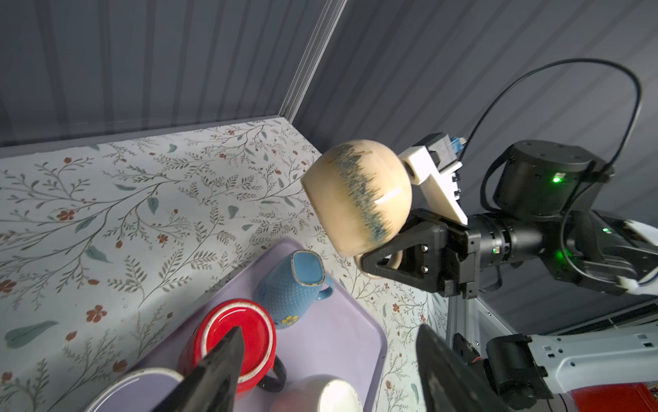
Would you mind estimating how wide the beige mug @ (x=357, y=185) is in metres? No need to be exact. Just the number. 0.09
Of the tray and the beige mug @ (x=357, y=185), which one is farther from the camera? tray
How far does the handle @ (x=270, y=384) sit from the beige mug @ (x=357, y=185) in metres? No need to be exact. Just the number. 0.26
